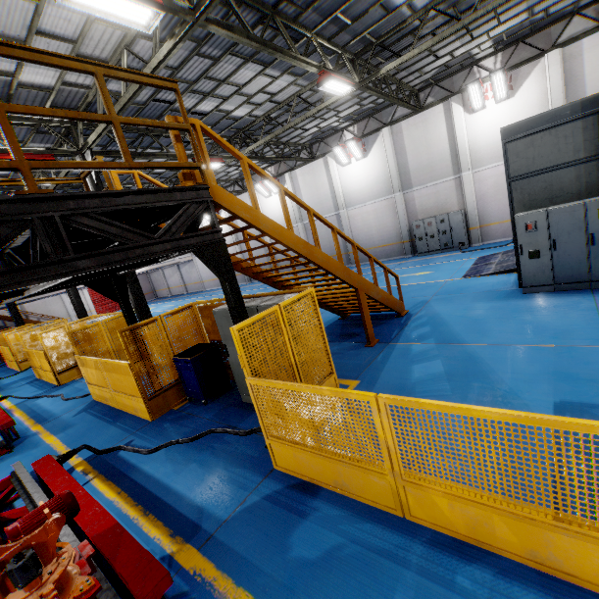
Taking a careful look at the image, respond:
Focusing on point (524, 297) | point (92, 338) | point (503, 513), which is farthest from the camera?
point (92, 338)

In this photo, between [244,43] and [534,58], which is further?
[534,58]

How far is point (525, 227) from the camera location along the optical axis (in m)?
8.38

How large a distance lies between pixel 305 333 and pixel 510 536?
11.9ft

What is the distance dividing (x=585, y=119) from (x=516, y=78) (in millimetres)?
10389

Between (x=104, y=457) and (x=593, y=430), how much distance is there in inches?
297

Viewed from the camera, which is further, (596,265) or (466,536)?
(596,265)

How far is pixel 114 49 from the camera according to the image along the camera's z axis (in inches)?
334

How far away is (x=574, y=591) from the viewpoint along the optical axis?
2442mm

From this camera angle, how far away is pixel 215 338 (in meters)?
8.24

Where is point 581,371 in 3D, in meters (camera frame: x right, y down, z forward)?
(4.50, 1.14, 5.00)

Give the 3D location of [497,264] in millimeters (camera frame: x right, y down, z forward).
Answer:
(7811, -1387, 12433)

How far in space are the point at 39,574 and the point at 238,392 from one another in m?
4.76

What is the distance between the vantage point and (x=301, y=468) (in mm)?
4280

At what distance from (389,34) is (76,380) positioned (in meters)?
17.4

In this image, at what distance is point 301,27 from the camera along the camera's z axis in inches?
377

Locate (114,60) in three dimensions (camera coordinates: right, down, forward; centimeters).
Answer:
(-505, -652, 863)

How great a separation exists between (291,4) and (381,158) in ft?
41.6

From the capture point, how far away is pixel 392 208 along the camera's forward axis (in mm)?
20538

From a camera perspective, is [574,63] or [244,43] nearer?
[244,43]

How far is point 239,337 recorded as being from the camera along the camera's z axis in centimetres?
437

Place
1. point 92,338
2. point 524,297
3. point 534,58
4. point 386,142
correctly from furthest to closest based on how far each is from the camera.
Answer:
point 386,142
point 534,58
point 92,338
point 524,297

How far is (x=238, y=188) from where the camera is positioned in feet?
92.3
